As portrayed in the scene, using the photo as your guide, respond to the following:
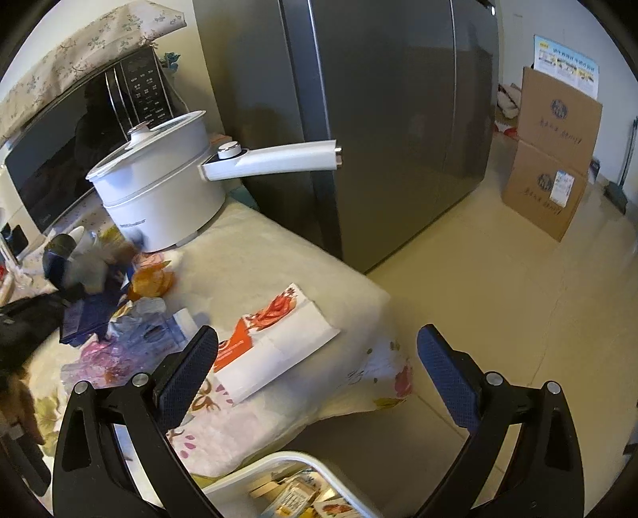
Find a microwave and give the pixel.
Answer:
(80,140)

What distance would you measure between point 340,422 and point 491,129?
1.103 m

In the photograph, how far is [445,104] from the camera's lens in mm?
440

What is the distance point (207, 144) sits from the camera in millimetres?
337

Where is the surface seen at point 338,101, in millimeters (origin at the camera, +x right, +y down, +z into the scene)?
(28, -225, 296)

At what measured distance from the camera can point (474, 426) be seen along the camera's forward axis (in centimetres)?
5.2

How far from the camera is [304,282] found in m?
0.273

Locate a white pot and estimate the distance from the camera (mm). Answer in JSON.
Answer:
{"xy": [160, 199], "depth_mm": 291}

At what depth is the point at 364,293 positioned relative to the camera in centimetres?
25.1

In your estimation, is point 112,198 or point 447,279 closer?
point 112,198

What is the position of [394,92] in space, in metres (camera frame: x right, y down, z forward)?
(0.131, -0.293, 0.341)

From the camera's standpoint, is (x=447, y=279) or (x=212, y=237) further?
(x=447, y=279)

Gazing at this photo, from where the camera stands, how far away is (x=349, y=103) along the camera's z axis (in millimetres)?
308

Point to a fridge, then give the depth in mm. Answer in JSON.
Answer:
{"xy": [359, 120], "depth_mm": 337}

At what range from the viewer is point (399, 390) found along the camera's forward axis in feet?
0.990

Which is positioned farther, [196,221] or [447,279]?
[447,279]

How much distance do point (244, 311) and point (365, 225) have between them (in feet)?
1.066

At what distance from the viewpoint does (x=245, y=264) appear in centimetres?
30.6

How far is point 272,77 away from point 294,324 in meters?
0.404

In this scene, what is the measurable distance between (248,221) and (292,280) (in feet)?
0.491

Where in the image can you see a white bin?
(299, 462)
